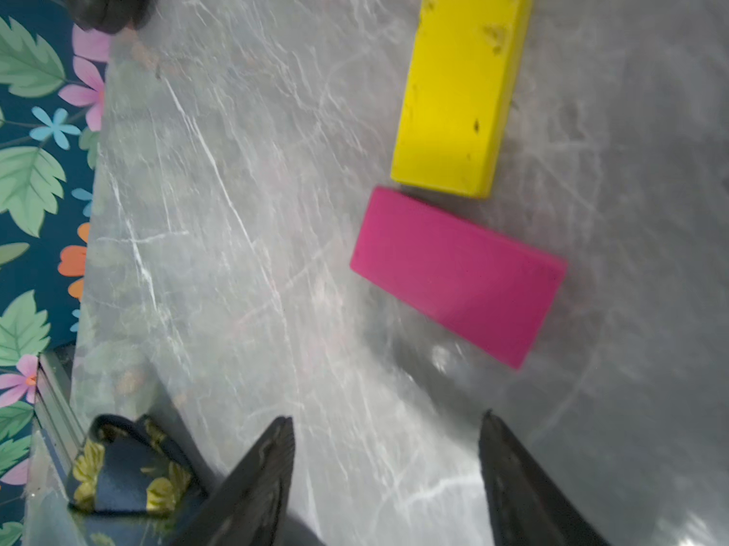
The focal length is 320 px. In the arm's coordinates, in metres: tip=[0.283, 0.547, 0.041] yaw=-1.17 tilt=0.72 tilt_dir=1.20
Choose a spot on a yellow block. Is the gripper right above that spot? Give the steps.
Yellow block: at (476, 7)
Spot straight below the gripper: (411, 404)
Offset right in the picture ≈ 0.028 m
Offset up in the picture ≈ 0.112 m
Picture right, in the arm's axes = (cos(yaw), sin(yaw)) = (cos(-1.17), sin(-1.17)) = (0.390, -0.921)
Picture up, in the arm's axes = (-sin(yaw), cos(yaw)) = (0.921, 0.390)
Move = offset right × picture right + offset up × picture up = 0.028 × (0.390, -0.921) + 0.112 × (0.921, 0.390) = (0.114, 0.018) m
Goal = tip + move = (0.283, 0.547) + (0.114, 0.018) = (0.397, 0.565) m
Length of the move = √(0.114² + 0.018²) = 0.115 m
Lined up (within 0.02 m)? 0.115 ≥ 0.02, so no
